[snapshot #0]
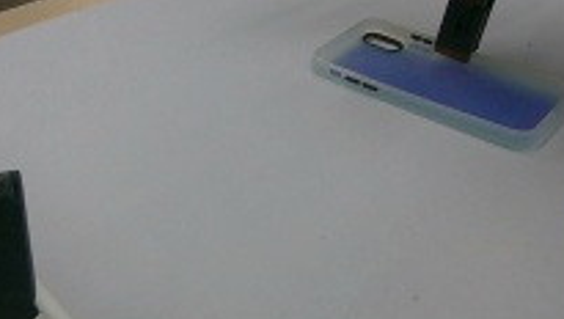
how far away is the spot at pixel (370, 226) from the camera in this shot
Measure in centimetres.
27.4 cm

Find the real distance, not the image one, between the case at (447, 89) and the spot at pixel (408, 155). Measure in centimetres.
7.0 cm

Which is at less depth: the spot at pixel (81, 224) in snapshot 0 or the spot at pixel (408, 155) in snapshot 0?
the spot at pixel (81, 224) in snapshot 0

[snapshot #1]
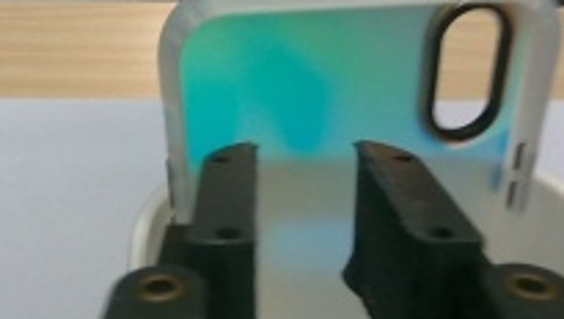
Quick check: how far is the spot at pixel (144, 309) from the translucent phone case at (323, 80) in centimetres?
5.3 cm

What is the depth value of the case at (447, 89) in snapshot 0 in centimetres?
36.6 cm

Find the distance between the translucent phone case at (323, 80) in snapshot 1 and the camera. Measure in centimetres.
10.4 cm

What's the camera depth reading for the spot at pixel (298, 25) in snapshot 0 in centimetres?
45.5 cm

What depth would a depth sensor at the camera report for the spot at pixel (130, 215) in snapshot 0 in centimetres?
27.7 cm

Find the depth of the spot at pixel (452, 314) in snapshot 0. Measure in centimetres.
23.5 cm

